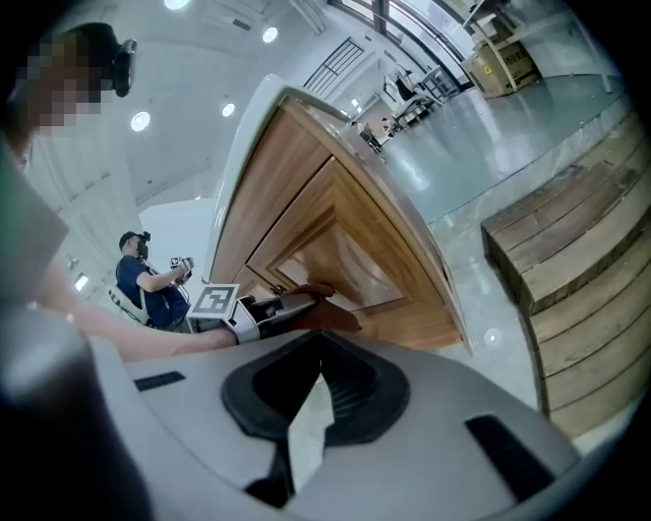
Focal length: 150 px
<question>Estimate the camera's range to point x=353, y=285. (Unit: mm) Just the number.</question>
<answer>261</answer>
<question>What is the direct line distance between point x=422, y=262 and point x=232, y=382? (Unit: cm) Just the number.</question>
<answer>21.7</answer>
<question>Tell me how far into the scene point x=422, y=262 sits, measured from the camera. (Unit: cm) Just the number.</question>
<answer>18.0</answer>
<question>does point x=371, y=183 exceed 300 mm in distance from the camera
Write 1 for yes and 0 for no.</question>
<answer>0</answer>
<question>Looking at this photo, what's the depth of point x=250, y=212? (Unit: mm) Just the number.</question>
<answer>208</answer>
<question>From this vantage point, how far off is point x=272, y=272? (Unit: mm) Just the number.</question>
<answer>300</answer>
